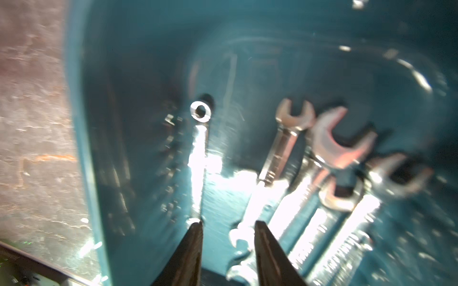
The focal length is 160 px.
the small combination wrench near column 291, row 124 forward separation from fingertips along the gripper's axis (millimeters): 32
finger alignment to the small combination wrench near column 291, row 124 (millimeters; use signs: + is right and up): (40, 51)
